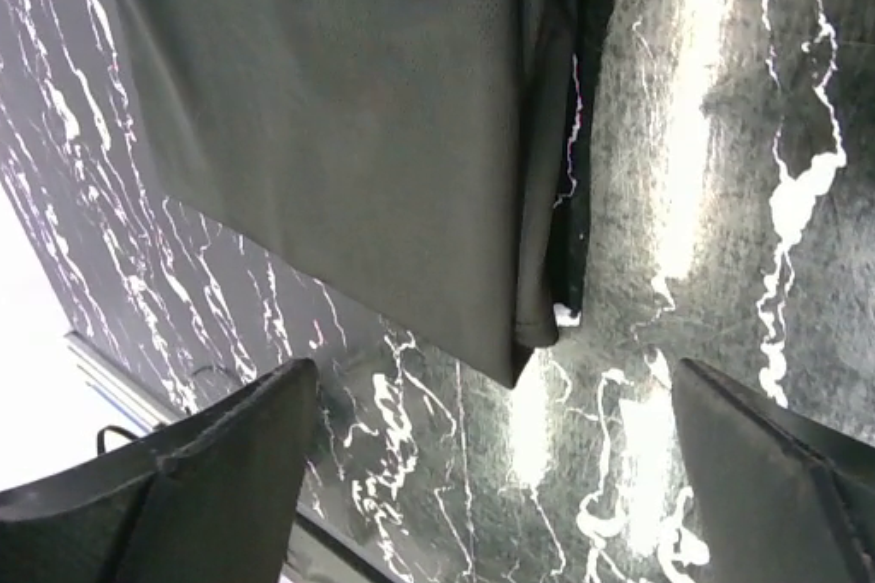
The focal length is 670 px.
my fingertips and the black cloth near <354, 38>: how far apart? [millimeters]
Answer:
130 mm
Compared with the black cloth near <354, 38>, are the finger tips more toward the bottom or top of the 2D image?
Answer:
bottom
